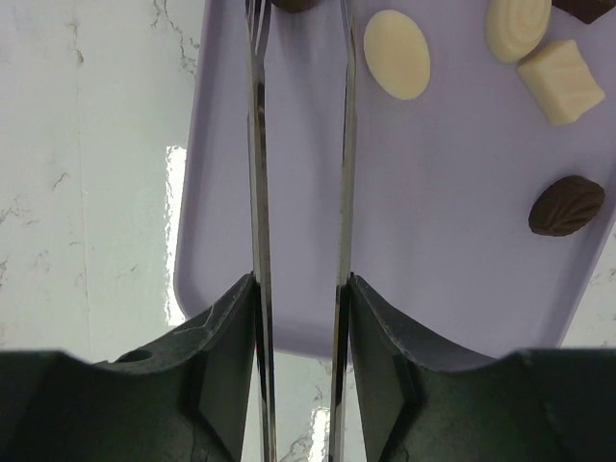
Q: Pushing the lilac tray located at (433, 242) from its right side in the image, would it travel toward the middle or the edge of the photo?
A: the middle
B: the edge
A: A
Q: Looking at a transparency of this image from the side where it reads correctly, is the cream swirl to the left or right?
A: left
B: right
A: B
